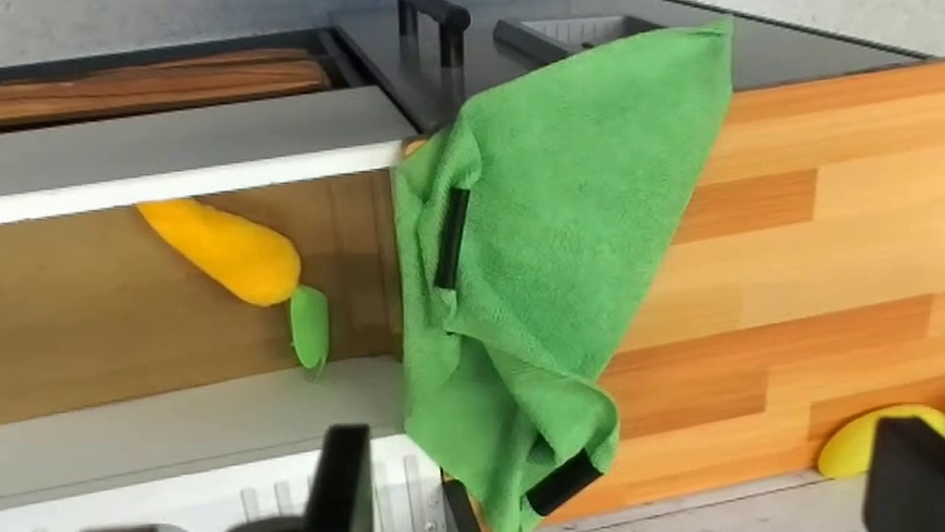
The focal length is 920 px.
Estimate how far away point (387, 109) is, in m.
0.529
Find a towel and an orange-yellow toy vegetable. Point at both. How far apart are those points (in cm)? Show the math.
Towel: at (582, 202), depth ≈ 45.9 cm
Orange-yellow toy vegetable: at (230, 252), depth ≈ 51.1 cm
Offset across the image ≈ 19.0 cm
Depth offset = 51.1 - 45.9 = 5.2 cm
Total distance = √(offset across the image² + depth offset²) = √(19.0² + 5.2²) = 19.7 cm
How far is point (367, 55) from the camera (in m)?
0.664
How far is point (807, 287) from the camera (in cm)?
52.8
